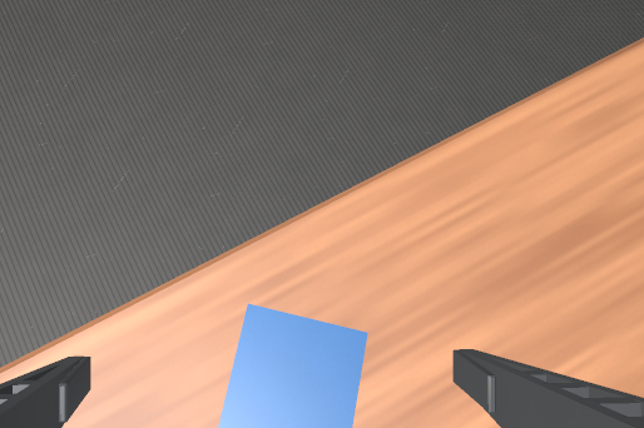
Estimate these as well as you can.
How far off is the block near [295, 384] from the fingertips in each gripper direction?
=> You'd move 5 mm right, 1 mm down and 10 mm back.
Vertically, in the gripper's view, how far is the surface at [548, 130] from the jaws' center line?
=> Target offset 69 mm up.
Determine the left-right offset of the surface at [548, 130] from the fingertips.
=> 102 mm right, more or less.
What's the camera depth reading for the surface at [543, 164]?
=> Looks like 192 mm.
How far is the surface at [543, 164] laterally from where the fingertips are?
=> Looks like 97 mm right.
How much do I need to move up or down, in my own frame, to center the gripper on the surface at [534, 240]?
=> I'd say 31 mm up.
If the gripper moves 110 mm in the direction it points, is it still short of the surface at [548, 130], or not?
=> No.
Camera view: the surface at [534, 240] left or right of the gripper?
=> Right, judging by the image.
